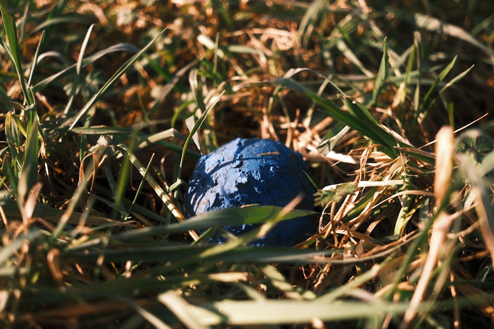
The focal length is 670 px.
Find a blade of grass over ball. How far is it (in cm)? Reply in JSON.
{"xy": [221, 220], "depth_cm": 28.3}
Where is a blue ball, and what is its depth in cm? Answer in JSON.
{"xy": [253, 185], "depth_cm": 32.5}
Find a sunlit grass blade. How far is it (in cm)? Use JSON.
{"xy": [84, 63], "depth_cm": 36.9}
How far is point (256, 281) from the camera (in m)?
0.292
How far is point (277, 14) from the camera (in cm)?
46.5
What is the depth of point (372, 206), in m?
0.326
